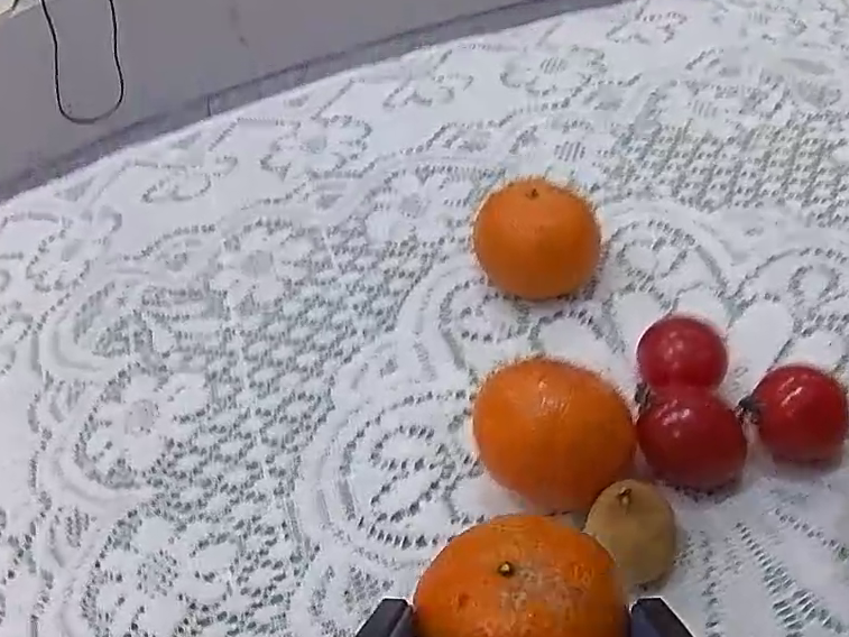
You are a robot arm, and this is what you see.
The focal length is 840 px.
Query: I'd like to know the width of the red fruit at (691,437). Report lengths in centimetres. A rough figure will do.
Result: It's about 3 centimetres across.
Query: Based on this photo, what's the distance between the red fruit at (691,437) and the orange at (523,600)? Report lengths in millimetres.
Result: 106 millimetres or so.
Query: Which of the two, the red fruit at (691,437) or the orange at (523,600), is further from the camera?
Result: The red fruit.
